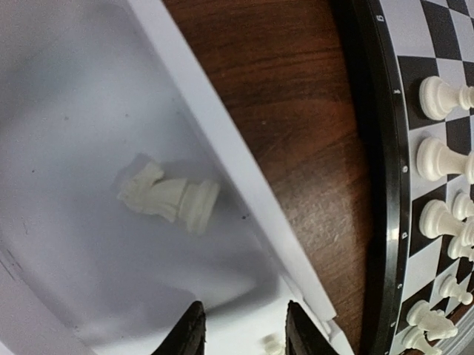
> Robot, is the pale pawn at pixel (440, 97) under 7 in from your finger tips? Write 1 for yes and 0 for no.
1
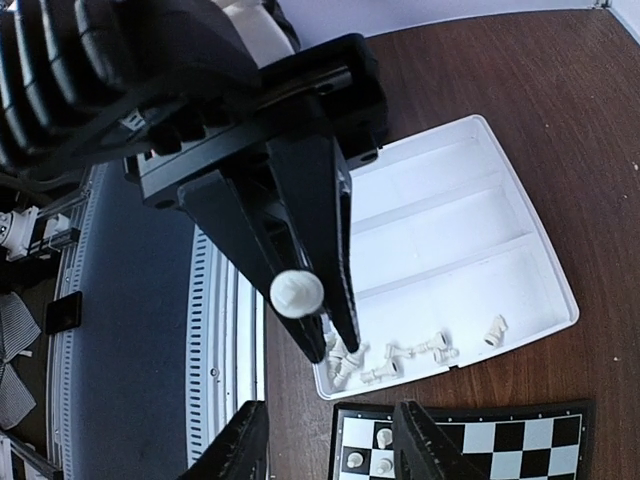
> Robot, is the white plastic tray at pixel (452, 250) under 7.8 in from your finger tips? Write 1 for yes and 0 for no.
0
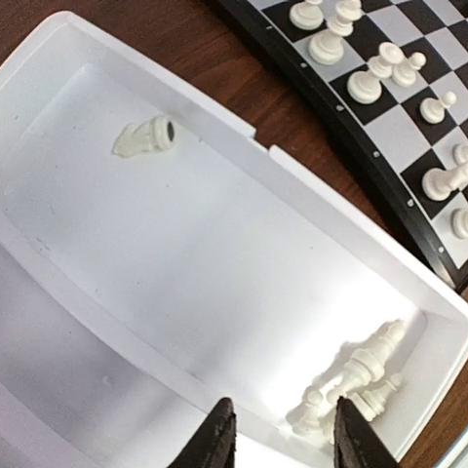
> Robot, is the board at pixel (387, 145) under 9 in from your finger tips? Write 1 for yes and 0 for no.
1
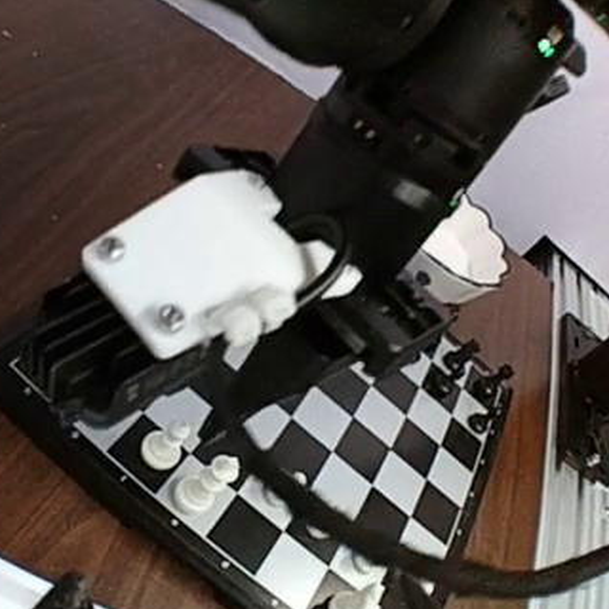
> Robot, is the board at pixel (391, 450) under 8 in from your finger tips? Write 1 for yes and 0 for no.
0
